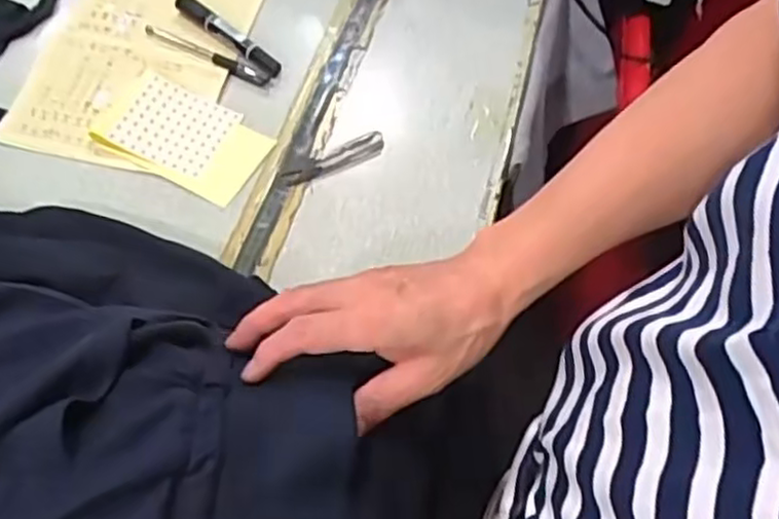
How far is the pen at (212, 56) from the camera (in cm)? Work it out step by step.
Opposite edges: (145, 26), (269, 83)
True span parallel to the image plane ≈ 13.7 cm
Span in the image = √((269 − 145)² + (83 − 26)²) = 136 px
Focal length ≈ 740 px
Distance from the camera = focal length × true span / span in the image = 740 × 13.7 / 136 = 74.5 cm
